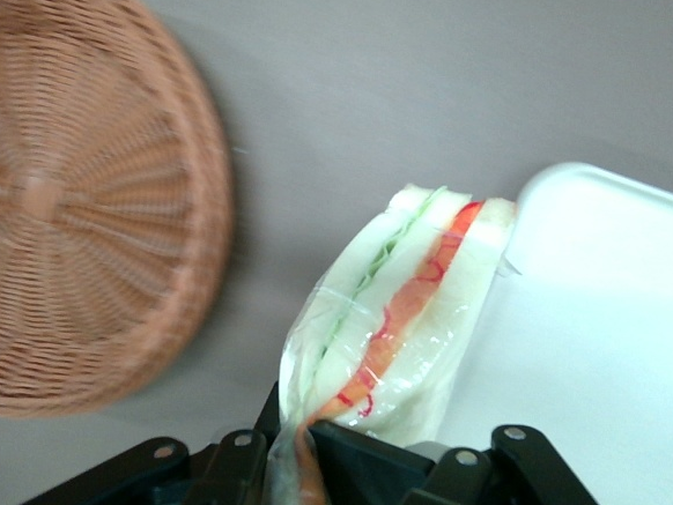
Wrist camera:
The surface at (126,502) or the surface at (649,195): which one is farther away from the camera?
Answer:
the surface at (649,195)
From the surface at (126,502), how far is the surface at (39,426)?
Answer:
33.6 cm
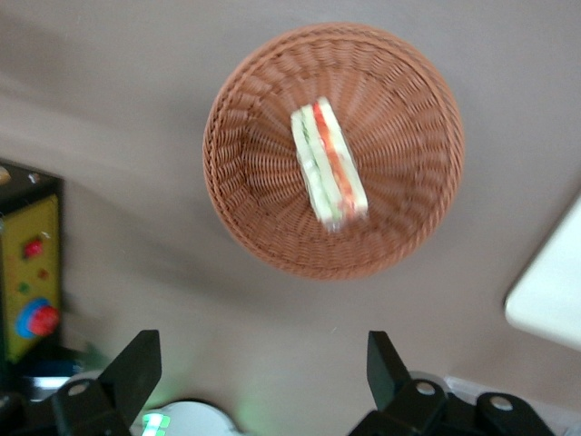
The surface at (537,118) or the surface at (54,403): which one is farther away from the camera?
Answer:
the surface at (537,118)
From the surface at (335,389), how far is the surface at (471,79)?
Answer:
51.4 cm
